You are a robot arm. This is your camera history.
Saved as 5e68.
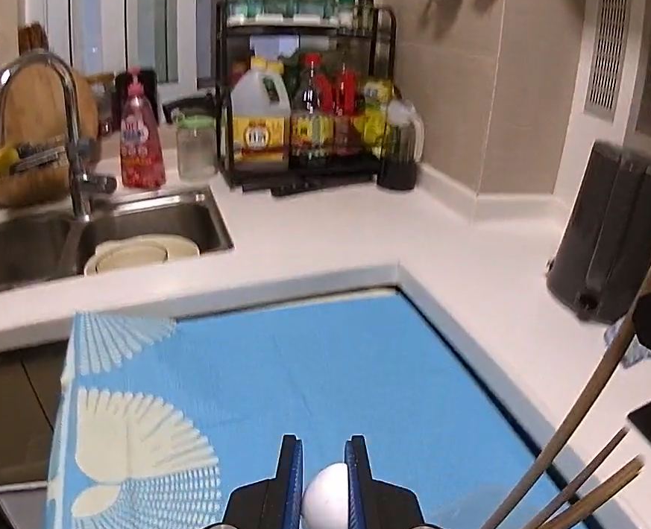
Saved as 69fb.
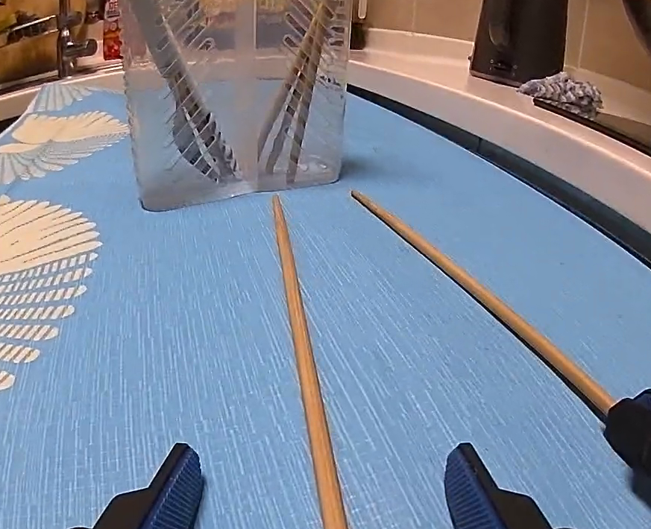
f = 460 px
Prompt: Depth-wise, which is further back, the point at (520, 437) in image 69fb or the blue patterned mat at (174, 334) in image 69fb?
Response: the blue patterned mat at (174, 334) in image 69fb

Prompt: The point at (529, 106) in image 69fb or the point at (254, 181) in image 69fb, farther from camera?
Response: the point at (529, 106) in image 69fb

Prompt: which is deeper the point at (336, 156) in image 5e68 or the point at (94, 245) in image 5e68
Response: the point at (336, 156) in image 5e68

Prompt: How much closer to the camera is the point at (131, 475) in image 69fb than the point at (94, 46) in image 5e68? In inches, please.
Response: 33.9 inches

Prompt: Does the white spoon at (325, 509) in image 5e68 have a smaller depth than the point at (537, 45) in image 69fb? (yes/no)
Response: yes

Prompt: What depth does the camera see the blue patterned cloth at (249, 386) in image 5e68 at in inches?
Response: about 20.3 inches

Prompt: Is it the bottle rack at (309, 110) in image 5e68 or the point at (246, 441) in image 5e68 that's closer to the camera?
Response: the point at (246, 441) in image 5e68

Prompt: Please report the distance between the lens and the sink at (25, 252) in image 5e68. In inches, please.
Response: about 34.6 inches

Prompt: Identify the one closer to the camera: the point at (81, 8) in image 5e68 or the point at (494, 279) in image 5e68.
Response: the point at (494, 279) in image 5e68

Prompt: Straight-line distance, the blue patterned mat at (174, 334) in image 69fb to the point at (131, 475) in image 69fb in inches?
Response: about 2.7 inches

